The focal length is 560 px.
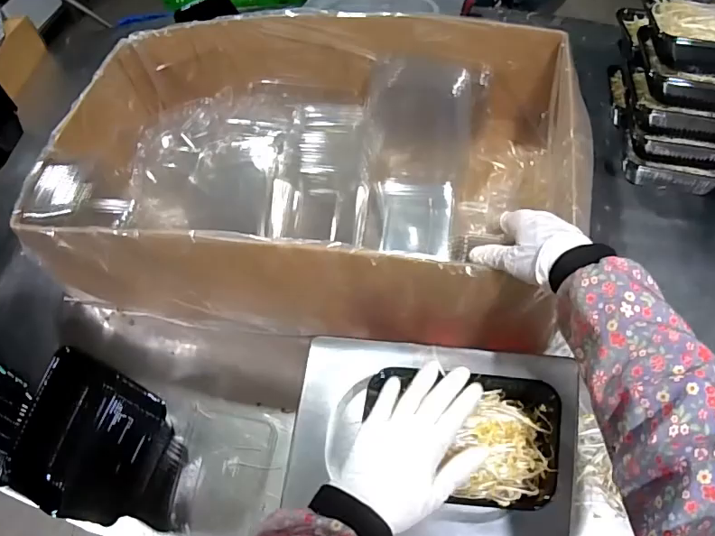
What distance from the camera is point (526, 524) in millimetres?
476

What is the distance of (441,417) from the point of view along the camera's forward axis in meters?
0.460

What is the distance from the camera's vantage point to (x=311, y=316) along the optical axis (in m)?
0.644

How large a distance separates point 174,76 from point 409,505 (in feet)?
2.866

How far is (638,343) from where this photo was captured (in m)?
0.335

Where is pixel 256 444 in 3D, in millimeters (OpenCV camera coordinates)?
(-131, 220, 673)

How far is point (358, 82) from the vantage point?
2.983ft

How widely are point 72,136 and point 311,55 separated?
16.19 inches

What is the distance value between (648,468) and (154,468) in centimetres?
58.5

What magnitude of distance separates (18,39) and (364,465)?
1.495 m

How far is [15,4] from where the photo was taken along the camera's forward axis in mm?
2618

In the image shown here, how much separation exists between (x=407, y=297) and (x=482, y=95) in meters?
0.417

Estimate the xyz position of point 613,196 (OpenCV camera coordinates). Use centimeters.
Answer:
(40.7, -12.6, 82.6)

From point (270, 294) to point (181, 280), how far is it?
121 mm

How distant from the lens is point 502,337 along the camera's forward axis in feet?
2.033

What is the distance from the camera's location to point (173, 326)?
0.787 meters

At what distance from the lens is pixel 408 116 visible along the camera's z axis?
78.1cm

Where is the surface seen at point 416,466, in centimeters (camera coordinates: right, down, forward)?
(4.6, 15.7, 42.0)
